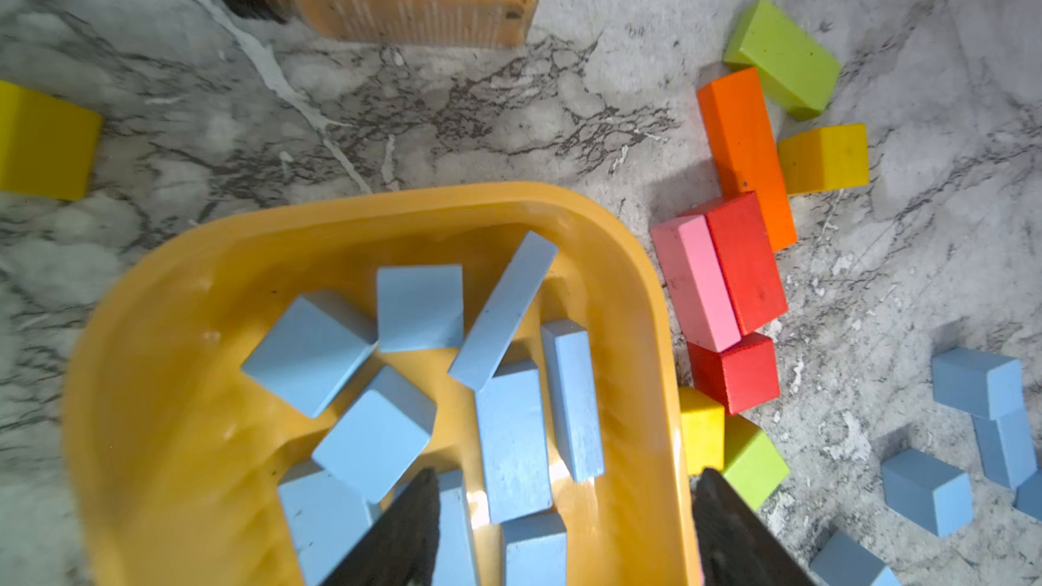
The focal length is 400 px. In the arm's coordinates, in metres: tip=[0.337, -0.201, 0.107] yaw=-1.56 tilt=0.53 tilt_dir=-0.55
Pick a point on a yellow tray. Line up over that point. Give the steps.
Yellow tray: pixel (184, 442)
Going straight down, the gripper lands at: (509, 386)
Gap right in the image ≈ -0.103 m
Gap up in the image ≈ -0.001 m
Image right, in the arm's axes = (cos(yaw), sin(yaw)) = (cos(-1.56), sin(-1.56)) = (0.011, -1.000)
Image up, in the arm's axes = (-sin(yaw), cos(yaw)) = (1.000, 0.011)
Move = gap right * image right + gap up * image up = -0.103 * (0.011, -1.000) + (-0.001) * (1.000, 0.011) = (-0.002, 0.103) m
Target = tip + move = (0.337, -0.201) + (-0.002, 0.103) = (0.335, -0.098) m
Distance to move = sqrt((-0.002)^2 + 0.103^2) = 0.103 m
Lined up before the move (within 0.02 m)? 0.103 >= 0.02, so no
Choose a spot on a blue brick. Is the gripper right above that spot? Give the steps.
Blue brick: pixel (511, 412)
Going straight down, the gripper lands at: (509, 386)
Gap right in the image ≈ 0.000 m
Gap up in the image ≈ -0.011 m
Image right, in the arm's axes = (cos(yaw), sin(yaw)) = (cos(-1.56), sin(-1.56)) = (0.011, -1.000)
Image up, in the arm's axes = (-sin(yaw), cos(yaw)) = (1.000, 0.011)
Move = gap right * image right + gap up * image up = 0.000 * (0.011, -1.000) + (-0.011) * (1.000, 0.011) = (-0.011, 0.000) m
Target = tip + move = (0.337, -0.201) + (-0.011, 0.000) = (0.326, -0.201) m
Distance to move = sqrt((-0.011)^2 + 0.000^2) = 0.011 m
Lined up (within 0.02 m)? 0.011 < 0.02, so yes
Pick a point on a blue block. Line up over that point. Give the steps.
Blue block: pixel (318, 343)
Going straight down, the gripper lands at: (509, 386)
Gap right in the image ≈ -0.068 m
Gap up in the image ≈ 0.025 m
Image right, in the arm's axes = (cos(yaw), sin(yaw)) = (cos(-1.56), sin(-1.56)) = (0.011, -1.000)
Image up, in the arm's axes = (-sin(yaw), cos(yaw)) = (1.000, 0.011)
Move = gap right * image right + gap up * image up = -0.068 * (0.011, -1.000) + 0.025 * (1.000, 0.011) = (0.024, 0.068) m
Target = tip + move = (0.337, -0.201) + (0.024, 0.068) = (0.361, -0.133) m
Distance to move = sqrt(0.024^2 + 0.068^2) = 0.072 m
Lined up before the move (within 0.02 m)? 0.072 >= 0.02, so no
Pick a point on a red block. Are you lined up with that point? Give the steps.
Red block: pixel (735, 375)
Going straight down, the gripper lands at: (509, 386)
Gap right in the image ≈ 0.103 m
Gap up in the image ≈ -0.001 m
Image right, in the arm's axes = (cos(yaw), sin(yaw)) = (cos(-1.56), sin(-1.56)) = (0.011, -1.000)
Image up, in the arm's axes = (-sin(yaw), cos(yaw)) = (1.000, 0.011)
Move = gap right * image right + gap up * image up = 0.103 * (0.011, -1.000) + (-0.001) * (1.000, 0.011) = (0.000, -0.103) m
Target = tip + move = (0.337, -0.201) + (0.000, -0.103) = (0.337, -0.304) m
Distance to move = sqrt(0.000^2 + (-0.103)^2) = 0.103 m
Lined up (within 0.02 m)? 0.103 >= 0.02, so no
